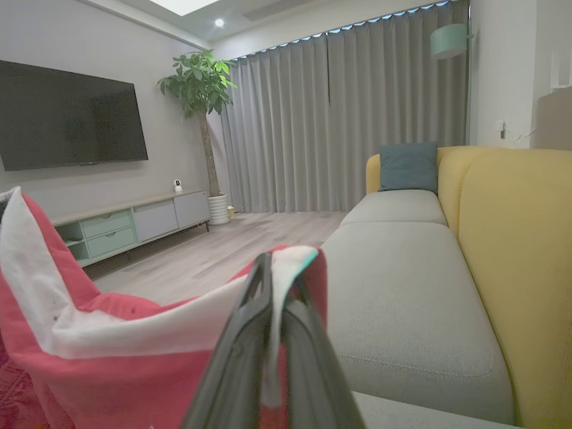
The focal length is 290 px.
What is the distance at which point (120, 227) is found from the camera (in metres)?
2.33

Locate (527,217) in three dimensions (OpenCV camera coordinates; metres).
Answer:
(0.464, 0.005, 0.574)

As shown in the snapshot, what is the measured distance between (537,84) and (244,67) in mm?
3402

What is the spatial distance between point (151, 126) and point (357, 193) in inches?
97.85

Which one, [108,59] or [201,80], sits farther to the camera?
[201,80]

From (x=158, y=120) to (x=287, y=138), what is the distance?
1.59 metres

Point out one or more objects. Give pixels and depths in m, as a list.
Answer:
- wall TV (64, 120): 2.214 m
- potted plant (200, 89): 3.342 m
- TV cabinet (140, 223): 2.521 m
- teal cushion (408, 167): 2.578 m

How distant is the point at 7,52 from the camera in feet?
6.35

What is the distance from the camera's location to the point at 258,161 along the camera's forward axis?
416.7 centimetres

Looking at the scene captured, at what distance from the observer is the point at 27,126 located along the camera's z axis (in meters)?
1.98

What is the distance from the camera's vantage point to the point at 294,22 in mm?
3657

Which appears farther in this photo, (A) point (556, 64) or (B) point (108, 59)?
(B) point (108, 59)

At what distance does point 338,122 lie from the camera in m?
3.69

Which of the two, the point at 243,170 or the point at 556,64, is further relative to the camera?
the point at 243,170

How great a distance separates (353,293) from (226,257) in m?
1.75

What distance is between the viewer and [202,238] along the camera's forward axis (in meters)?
3.15

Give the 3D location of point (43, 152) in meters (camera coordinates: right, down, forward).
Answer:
(-1.773, -0.460, 2.068)

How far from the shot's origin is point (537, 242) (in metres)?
0.51
